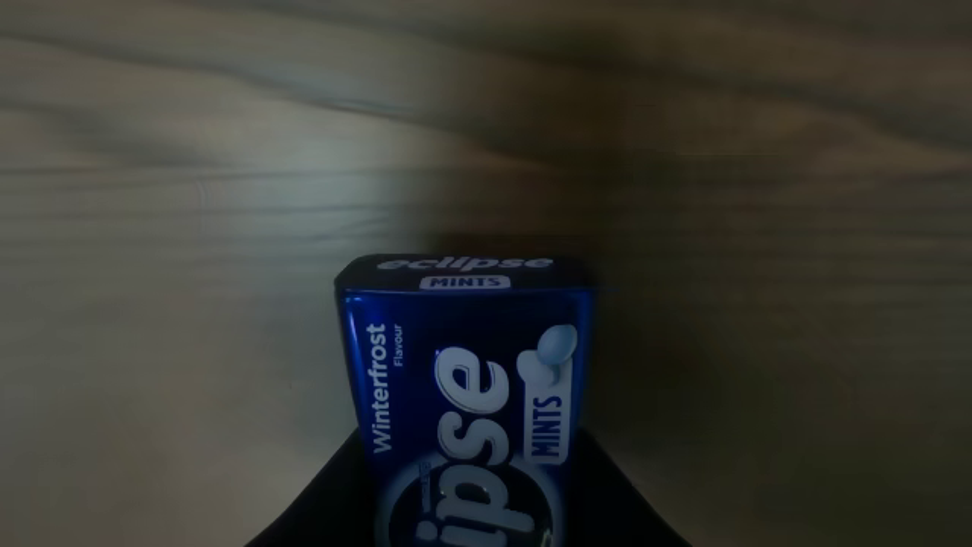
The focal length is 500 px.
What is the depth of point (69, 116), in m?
0.079
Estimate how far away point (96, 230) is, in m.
0.084
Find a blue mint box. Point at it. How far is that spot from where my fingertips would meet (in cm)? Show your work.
Where the fingertips would meet: pixel (484, 431), depth ≈ 9.9 cm
Blue mint box: pixel (463, 379), depth ≈ 6.3 cm
Forward = object depth − fingertip depth = 6.3 − 9.9 = -3.6 cm
Right of the fingertips ≈ -0.3 cm
Down from the fingertips ≈ -1.8 cm
Total distance = √(forward² + right² + down²) = √((-3.6)² + (-0.3)² + (-1.8)²) = 4.0 cm
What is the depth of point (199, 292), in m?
0.087
